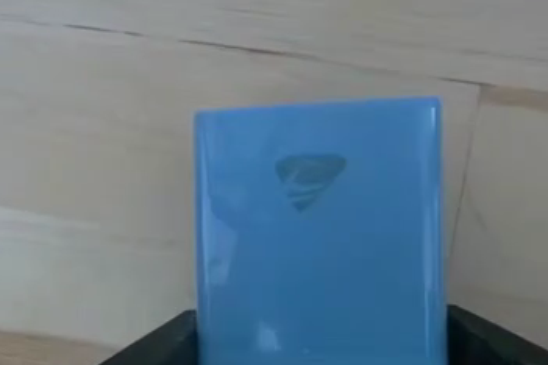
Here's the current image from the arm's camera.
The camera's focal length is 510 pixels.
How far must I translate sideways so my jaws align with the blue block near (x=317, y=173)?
The left/right displacement of the blue block relative to the tool tip is 3mm to the left.
